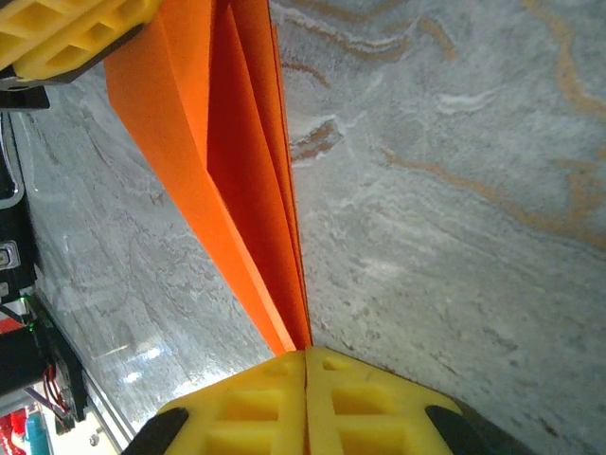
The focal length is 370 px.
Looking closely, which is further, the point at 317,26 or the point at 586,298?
the point at 317,26

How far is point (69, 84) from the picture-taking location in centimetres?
18.9

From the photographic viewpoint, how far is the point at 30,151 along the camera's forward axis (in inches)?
11.46

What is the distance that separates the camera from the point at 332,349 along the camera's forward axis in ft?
0.292

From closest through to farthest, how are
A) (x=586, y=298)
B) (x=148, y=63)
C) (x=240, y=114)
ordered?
(x=586, y=298), (x=240, y=114), (x=148, y=63)

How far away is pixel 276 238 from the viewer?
9.4cm

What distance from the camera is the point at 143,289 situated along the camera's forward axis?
174mm

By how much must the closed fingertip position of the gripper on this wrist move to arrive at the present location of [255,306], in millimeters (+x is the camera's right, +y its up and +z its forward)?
(-15, 13, 14)

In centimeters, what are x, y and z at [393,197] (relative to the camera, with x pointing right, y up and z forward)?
(1.7, 0.6, 6.9)

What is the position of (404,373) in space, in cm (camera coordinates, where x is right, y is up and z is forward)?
(2.1, -3.0, 7.5)

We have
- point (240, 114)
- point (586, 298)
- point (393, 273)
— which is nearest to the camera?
point (586, 298)

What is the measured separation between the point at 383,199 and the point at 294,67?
1.38 inches

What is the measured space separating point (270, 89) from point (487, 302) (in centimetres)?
6.3

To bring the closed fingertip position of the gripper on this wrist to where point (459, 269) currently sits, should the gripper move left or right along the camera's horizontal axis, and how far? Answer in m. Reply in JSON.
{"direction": "right", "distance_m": 0.025}

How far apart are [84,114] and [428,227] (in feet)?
0.604

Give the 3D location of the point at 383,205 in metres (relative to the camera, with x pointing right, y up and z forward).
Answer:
(0.015, 0.004, 0.071)

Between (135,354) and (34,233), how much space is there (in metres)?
0.237

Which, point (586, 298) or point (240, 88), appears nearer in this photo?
point (586, 298)

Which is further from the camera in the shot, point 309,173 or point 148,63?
point 148,63

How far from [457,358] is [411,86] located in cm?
4.8

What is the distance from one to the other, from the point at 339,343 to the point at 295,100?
0.056m

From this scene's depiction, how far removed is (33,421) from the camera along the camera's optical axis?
2.157 ft

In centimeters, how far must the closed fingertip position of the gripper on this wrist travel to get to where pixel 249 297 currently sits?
2.8

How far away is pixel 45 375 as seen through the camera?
0.377m

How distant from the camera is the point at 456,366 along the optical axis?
0.066 meters

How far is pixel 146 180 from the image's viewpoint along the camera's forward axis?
145 millimetres

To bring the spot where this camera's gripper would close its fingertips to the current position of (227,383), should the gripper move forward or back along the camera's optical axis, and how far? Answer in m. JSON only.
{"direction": "back", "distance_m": 0.020}
